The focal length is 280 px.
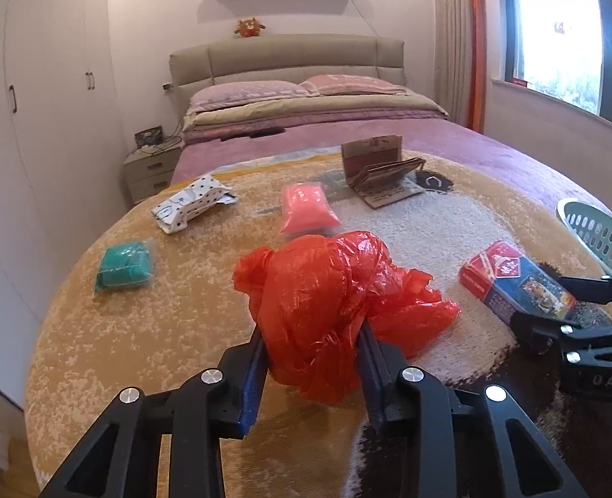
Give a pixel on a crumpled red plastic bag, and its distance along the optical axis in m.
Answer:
(323,298), 0.097 m

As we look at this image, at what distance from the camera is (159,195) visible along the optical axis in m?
0.339

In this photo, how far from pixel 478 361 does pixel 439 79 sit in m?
2.912

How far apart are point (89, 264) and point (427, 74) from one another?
2.975m

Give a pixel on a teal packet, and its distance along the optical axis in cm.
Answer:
(125,265), 19.6 cm

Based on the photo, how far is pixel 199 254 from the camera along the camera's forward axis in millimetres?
233

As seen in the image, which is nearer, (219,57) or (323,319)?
(323,319)

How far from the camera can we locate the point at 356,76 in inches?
65.67

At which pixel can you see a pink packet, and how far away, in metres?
(307,207), 0.244 metres

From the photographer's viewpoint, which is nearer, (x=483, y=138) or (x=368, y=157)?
(x=368, y=157)

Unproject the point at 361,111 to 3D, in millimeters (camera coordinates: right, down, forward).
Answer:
(321, -814, 1499)

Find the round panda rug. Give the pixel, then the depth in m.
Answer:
(86, 340), 0.162 m

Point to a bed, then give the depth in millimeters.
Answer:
(314, 120), 1448 millimeters

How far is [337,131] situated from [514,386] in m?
1.347

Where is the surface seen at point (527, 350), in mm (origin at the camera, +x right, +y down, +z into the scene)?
(151, 69, 137)

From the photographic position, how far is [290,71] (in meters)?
1.764

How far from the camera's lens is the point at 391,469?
0.331 ft

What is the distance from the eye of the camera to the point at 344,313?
4.06 inches

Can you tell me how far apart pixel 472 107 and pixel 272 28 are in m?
1.807

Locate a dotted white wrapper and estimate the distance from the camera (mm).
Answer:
[190, 201], 280 mm

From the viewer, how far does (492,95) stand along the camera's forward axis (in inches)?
67.93

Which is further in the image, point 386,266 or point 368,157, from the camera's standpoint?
point 368,157

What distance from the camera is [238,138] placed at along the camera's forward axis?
1.308m
